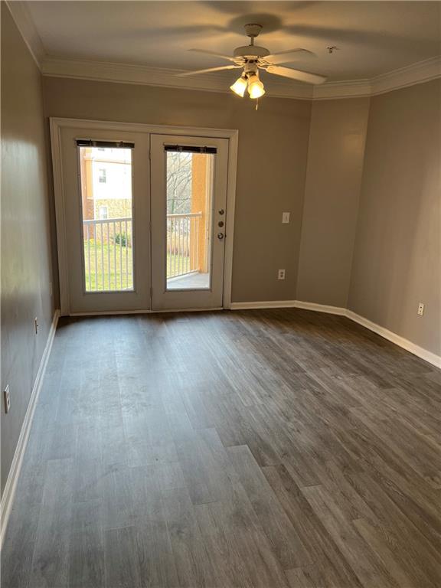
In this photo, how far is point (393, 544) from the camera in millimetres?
1844

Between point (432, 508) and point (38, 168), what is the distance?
358cm

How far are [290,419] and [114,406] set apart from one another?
1151mm

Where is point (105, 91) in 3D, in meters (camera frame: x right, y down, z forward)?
(-1.11, -1.95, 4.17)

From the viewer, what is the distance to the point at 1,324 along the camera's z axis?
195 cm

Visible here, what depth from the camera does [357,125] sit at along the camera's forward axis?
14.9 ft

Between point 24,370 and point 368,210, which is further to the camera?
point 368,210

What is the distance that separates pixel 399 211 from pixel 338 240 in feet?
2.78

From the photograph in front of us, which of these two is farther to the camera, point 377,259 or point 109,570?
point 377,259

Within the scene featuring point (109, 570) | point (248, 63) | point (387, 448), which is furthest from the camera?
point (248, 63)

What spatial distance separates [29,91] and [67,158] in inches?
42.5

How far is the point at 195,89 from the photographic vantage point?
4.39m

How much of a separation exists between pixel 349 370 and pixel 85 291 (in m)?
2.80

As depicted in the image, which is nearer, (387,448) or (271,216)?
(387,448)

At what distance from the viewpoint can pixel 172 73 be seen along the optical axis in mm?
4188

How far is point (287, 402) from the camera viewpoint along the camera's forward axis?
2.99 m

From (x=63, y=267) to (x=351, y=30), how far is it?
3.30 metres

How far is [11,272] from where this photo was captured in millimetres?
2244

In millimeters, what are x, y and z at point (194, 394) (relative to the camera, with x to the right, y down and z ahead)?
(-185, 707, 3037)

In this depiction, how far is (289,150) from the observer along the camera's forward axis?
4.79 metres

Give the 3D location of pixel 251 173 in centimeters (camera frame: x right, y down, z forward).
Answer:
(34, -132, 475)

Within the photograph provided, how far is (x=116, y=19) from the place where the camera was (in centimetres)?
288

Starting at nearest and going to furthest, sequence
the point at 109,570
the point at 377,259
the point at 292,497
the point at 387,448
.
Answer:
the point at 109,570, the point at 292,497, the point at 387,448, the point at 377,259
